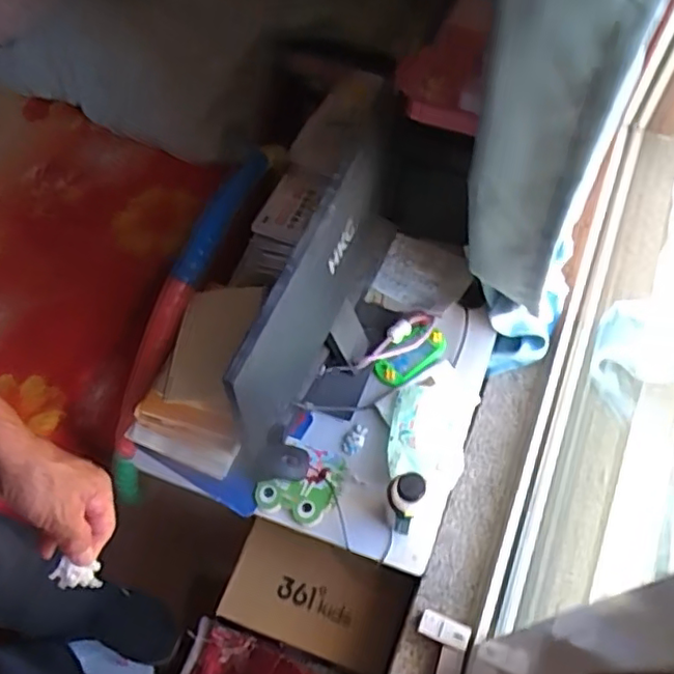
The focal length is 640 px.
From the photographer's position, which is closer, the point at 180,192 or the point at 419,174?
the point at 419,174

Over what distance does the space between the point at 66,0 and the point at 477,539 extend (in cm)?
191.0

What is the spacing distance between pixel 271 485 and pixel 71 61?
61.83 inches

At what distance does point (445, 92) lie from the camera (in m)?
1.022

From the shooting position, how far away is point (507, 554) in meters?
1.001

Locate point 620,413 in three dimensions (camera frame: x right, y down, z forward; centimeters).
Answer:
(48.7, 13.1, 109.2)

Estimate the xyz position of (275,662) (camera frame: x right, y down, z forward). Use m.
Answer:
(-0.106, 0.560, 1.096)

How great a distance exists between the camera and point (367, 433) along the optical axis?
3.492 feet

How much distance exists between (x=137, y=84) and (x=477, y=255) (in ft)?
4.786

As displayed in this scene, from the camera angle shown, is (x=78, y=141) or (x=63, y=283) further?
(x=78, y=141)

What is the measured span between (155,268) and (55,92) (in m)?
0.754

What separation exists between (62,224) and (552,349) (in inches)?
50.64

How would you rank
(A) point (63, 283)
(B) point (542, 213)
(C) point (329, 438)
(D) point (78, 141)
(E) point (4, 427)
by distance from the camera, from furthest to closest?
(D) point (78, 141)
(A) point (63, 283)
(C) point (329, 438)
(B) point (542, 213)
(E) point (4, 427)

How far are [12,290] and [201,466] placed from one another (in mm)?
855

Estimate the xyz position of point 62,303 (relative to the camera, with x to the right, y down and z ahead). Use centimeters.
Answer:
(-67.8, -8.3, 157.3)

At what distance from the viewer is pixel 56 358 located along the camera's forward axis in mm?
1502

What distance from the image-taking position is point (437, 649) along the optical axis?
0.924m

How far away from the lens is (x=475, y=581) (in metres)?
0.999

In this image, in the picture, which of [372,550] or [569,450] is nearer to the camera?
[372,550]

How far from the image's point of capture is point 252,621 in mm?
1112

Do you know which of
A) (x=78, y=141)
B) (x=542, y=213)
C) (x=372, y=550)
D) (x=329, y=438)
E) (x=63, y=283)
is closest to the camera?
(x=542, y=213)

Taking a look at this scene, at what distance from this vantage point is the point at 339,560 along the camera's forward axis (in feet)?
3.737

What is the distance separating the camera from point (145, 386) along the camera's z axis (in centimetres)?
106.5
